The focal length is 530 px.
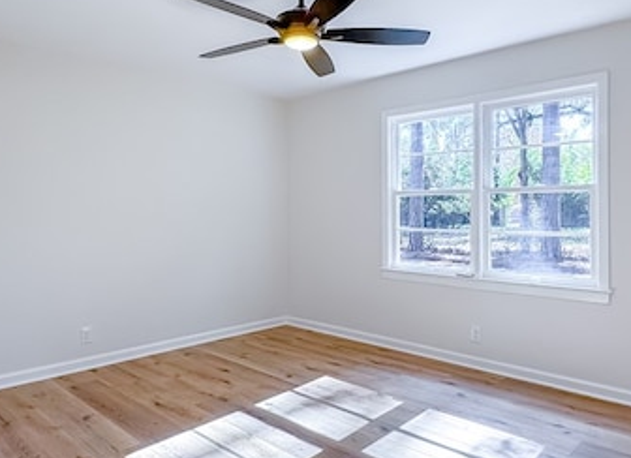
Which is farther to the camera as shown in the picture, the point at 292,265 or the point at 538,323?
the point at 292,265

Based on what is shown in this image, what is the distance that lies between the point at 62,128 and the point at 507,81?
3.45 meters

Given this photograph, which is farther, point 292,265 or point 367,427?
point 292,265

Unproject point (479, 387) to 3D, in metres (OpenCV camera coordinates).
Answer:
(1.18, 1.12, 3.77)

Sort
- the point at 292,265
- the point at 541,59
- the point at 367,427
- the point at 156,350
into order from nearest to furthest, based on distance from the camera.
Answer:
the point at 367,427, the point at 541,59, the point at 156,350, the point at 292,265

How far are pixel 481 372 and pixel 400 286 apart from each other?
103cm

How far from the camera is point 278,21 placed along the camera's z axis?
263cm

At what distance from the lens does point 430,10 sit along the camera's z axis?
3.23 metres

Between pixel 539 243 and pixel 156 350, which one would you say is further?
pixel 156 350

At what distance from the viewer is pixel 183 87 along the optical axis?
4.88m

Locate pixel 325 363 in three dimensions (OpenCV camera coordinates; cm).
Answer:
(9, 110, 440)

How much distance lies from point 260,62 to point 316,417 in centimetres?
279

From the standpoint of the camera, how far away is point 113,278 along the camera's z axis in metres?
4.51

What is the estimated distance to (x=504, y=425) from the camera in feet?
10.3

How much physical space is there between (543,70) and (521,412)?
2.37m

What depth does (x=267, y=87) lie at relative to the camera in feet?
17.1

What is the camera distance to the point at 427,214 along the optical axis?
468 cm

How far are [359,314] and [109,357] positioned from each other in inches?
87.8

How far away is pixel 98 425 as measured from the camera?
128 inches

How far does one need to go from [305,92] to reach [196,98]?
1123 mm

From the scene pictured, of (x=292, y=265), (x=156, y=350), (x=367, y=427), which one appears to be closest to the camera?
(x=367, y=427)

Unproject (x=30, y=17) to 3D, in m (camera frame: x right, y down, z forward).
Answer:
(-1.80, -1.35, 3.39)

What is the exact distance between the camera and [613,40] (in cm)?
342
